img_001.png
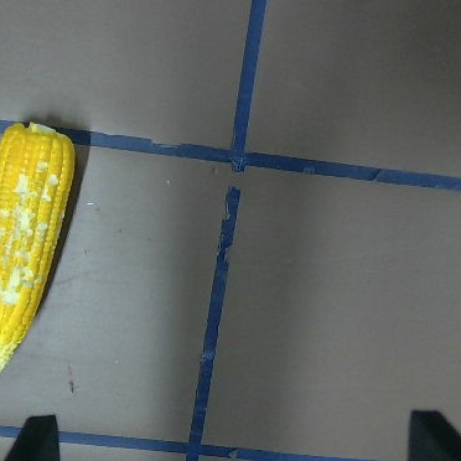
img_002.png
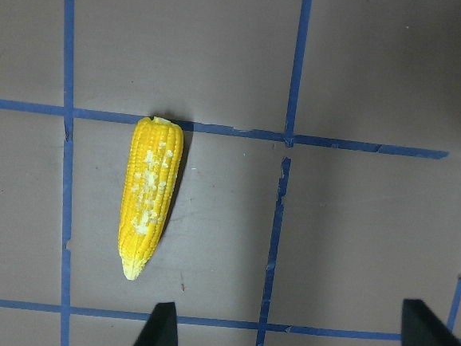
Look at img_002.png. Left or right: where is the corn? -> Left.
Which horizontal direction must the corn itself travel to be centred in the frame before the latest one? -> Right.
